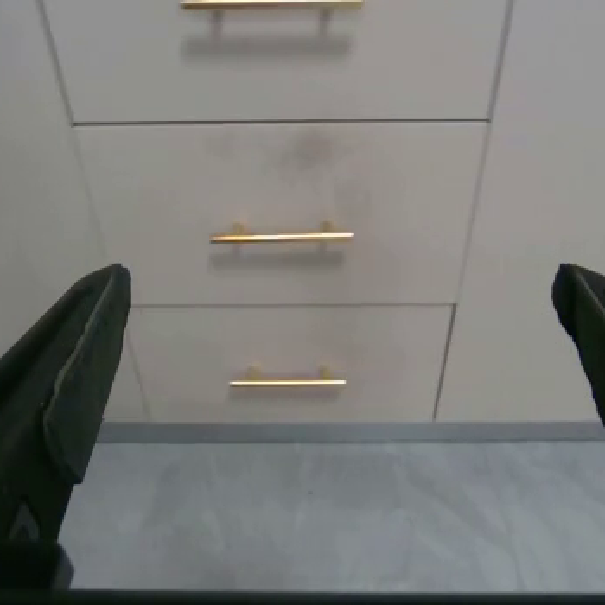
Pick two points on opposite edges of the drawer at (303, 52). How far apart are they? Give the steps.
True size ≈ 38.5 cm
Edge pixels: (57, 52), (496, 52)
Apparent size = 496 - 57 = 439 px
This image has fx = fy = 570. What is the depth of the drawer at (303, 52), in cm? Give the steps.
Distance from the camera = focal length · true size / apparent size = 570 · 38.5 / 439 = 50.0 cm
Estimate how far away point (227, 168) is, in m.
0.558
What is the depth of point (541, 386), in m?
0.737
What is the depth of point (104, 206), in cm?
58.8
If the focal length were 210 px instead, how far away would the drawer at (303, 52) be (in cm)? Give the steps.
Distance from the camera = focal length · true size / apparent size = 210 · 38.5 / 439 = 18.4 cm
